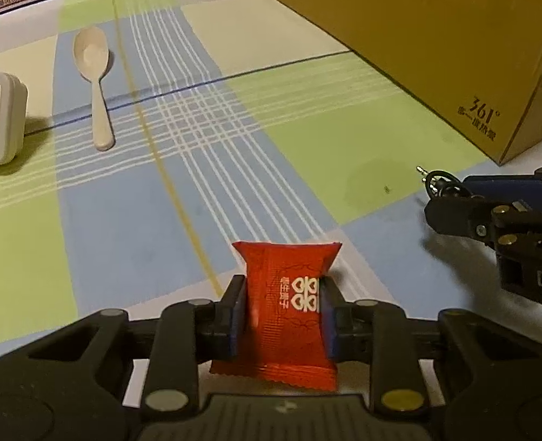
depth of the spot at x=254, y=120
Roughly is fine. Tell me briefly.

About 286 millimeters.

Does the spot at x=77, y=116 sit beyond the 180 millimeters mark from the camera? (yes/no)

yes

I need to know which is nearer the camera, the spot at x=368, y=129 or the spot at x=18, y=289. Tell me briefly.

Looks like the spot at x=18, y=289.

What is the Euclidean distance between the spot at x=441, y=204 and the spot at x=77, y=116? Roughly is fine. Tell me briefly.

Roughly 264 millimeters.

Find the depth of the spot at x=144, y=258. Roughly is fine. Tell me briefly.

206 millimeters or so.

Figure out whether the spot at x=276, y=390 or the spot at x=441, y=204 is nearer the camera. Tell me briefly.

Should be the spot at x=276, y=390.

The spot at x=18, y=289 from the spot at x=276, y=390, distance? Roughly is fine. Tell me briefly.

Somewhere around 147 millimeters.

